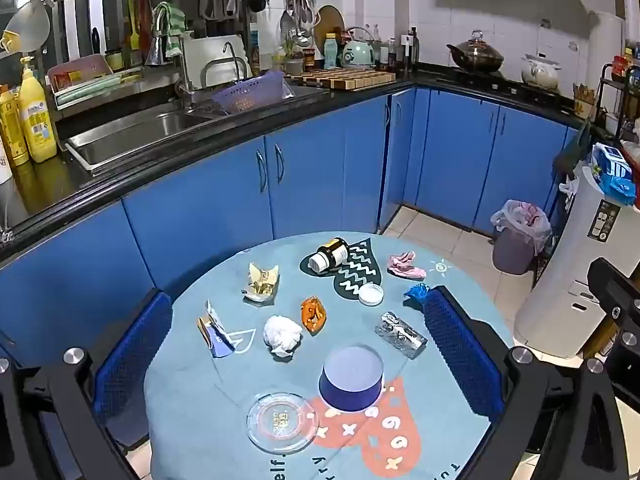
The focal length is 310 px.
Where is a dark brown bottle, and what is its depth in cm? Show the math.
Pixel: (331, 254)
Edge pixels: (309, 268), (348, 246)
Apparent size = sqrt((348 - 309)^2 + (268 - 246)^2) = 45 px
Physical size ≈ 7.8 cm
Depth = focal length * physical size / apparent size = 310 * 7.8 / 45 = 53.7 cm
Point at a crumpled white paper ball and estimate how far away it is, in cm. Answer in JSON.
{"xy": [282, 335], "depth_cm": 39.4}
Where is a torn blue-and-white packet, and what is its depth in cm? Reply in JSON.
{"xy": [214, 331], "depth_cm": 42.9}
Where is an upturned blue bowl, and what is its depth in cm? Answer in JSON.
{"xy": [352, 378], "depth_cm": 31.1}
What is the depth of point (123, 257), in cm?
52.5
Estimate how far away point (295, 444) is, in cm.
27.9
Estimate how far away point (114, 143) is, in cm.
80.8
